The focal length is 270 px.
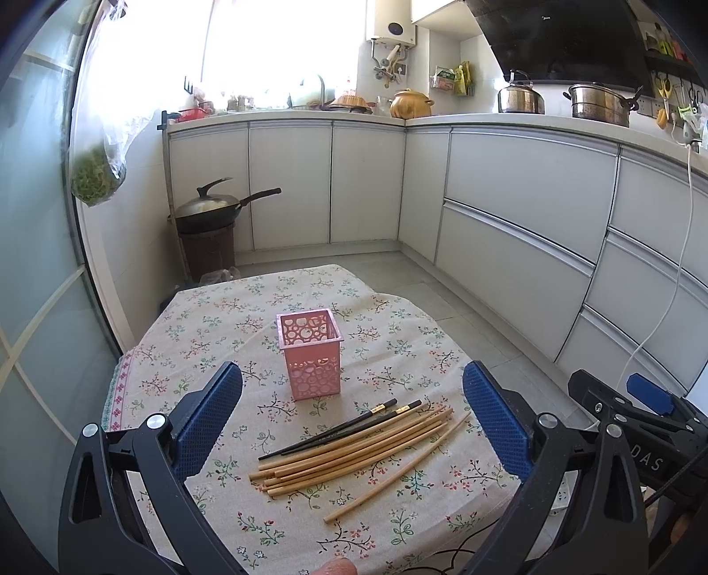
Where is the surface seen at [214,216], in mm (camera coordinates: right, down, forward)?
(-526, -273, 911)

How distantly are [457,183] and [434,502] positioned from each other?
107.1 cm

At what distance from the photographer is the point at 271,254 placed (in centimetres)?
138.2

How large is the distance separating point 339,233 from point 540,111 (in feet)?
3.935

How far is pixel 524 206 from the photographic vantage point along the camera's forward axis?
70.5 centimetres

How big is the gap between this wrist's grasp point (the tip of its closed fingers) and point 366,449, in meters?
0.215

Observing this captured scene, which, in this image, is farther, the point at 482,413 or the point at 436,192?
the point at 436,192

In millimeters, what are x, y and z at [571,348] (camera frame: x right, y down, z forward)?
(624, 170, 585)

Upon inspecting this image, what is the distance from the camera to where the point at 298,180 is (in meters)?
1.235

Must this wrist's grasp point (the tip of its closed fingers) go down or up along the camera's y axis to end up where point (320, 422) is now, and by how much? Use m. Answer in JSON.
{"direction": "down", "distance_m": 0.139}

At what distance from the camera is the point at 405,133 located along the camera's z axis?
1273 millimetres

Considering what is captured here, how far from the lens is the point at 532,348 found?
0.764 m

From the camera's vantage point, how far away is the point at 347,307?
1.841 ft

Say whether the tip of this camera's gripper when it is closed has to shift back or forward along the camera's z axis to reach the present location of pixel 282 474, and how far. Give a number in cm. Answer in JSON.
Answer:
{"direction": "forward", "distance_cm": 11.5}

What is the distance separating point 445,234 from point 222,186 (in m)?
1.051

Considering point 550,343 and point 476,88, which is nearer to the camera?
point 550,343

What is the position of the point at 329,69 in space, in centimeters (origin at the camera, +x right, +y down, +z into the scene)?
(-16.9, -153.1, 144.0)

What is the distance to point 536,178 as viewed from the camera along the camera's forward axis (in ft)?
2.077

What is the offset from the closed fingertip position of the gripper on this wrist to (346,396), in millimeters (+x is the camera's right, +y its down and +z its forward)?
(-10, 117, 234)

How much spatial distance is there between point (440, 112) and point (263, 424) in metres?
1.878

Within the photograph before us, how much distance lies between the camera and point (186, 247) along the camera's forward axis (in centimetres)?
97.2

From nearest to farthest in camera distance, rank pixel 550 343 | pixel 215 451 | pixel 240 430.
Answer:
1. pixel 215 451
2. pixel 240 430
3. pixel 550 343

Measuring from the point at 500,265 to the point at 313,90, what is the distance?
143.9 cm

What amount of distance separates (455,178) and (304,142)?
0.713 meters

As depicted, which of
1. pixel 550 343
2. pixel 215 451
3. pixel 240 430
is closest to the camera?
pixel 215 451

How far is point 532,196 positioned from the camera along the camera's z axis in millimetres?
662

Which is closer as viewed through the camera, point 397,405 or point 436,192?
point 397,405
